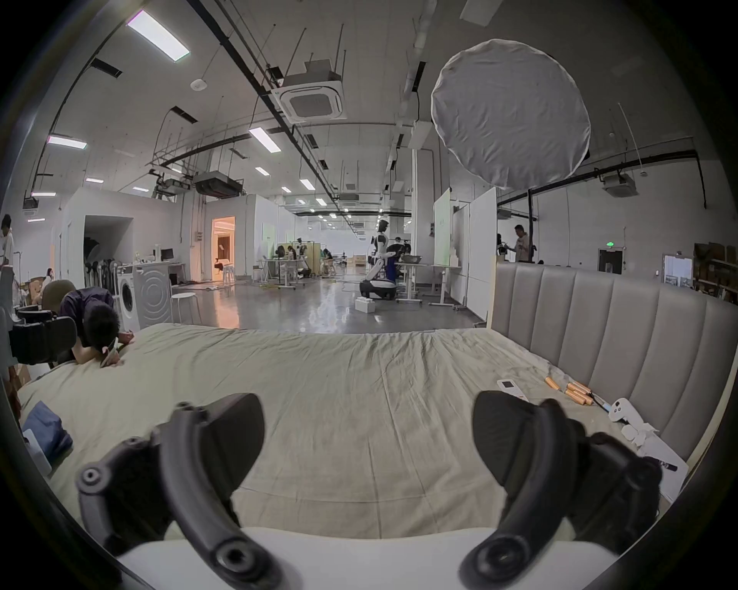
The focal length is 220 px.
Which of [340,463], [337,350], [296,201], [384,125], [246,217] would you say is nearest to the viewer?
[340,463]

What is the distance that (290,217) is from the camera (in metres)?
7.06

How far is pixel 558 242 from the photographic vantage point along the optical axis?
5629 mm

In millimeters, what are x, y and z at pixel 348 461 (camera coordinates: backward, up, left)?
(-316, -296, 37)

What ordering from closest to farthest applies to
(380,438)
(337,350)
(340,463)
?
(340,463) < (380,438) < (337,350)

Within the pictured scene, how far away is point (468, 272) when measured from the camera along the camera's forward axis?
3.29 m

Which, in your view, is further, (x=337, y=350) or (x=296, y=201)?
(x=296, y=201)

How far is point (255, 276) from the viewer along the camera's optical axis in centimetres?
633.4

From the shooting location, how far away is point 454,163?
5622 millimetres

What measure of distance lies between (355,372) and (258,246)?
7.12m

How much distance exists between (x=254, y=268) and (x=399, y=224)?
4.91 m

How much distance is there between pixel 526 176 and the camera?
2.752 feet

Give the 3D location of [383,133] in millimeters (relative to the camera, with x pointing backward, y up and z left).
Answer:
(-5400, 4895, -435)

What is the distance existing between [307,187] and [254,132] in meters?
3.85

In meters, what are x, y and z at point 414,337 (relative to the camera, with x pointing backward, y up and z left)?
(-0.948, -0.186, -0.200)

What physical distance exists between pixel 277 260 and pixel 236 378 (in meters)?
6.02

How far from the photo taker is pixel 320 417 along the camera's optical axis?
433mm

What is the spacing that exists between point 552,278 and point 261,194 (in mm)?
8388

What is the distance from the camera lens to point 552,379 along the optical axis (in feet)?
1.60

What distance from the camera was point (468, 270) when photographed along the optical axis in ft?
10.78

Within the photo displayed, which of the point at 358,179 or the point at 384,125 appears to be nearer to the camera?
the point at 384,125

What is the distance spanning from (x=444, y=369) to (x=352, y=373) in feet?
0.96

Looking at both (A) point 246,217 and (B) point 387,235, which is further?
(A) point 246,217
